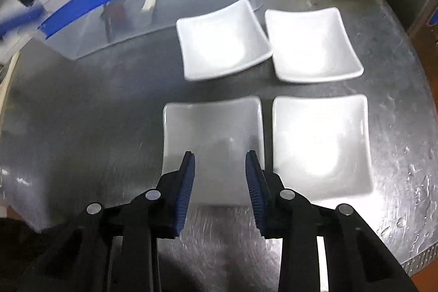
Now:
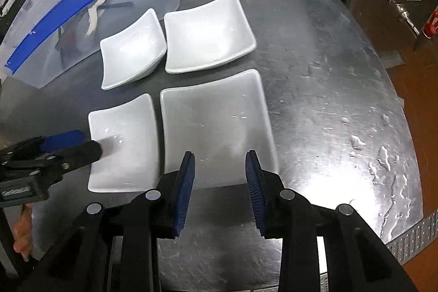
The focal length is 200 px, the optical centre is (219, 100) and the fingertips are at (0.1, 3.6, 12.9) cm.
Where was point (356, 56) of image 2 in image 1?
[418, 94]
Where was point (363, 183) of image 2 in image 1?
[409, 204]
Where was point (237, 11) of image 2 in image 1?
[340, 30]
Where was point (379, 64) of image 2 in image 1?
[433, 104]
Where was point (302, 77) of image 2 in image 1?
[380, 105]
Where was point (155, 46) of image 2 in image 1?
[250, 42]
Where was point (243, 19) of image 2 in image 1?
[346, 40]
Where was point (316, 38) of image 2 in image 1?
[389, 70]
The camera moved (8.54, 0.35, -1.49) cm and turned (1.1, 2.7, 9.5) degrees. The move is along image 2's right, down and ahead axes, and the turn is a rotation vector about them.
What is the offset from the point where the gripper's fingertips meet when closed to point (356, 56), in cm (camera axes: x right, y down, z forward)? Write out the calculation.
Same point in image 1: (418, 94)
Lens distortion: too large to triangulate
Depth ≈ 18.3 cm
Right of the camera ≈ 15.5 cm
Down from the camera ≈ -5.0 cm
Offset = (right, down, depth) − fingertips = (15.5, -5.0, 18.3) − (0.1, 3.6, 12.9) = (15.4, -8.6, 5.4) cm
Would the fingertips close on that exact spot? no
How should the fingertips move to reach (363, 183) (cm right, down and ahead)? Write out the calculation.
Same point in image 1: (409, 204)
Lens distortion: too large to triangulate
Depth ≈ 14.3 cm
Right of the camera ≈ 13.8 cm
Down from the camera ≈ 7.9 cm
Offset = (right, down, depth) − fingertips = (13.8, 7.9, 14.3) − (0.1, 3.6, 12.9) = (13.7, 4.3, 1.4) cm
Would the fingertips close on that exact spot? no
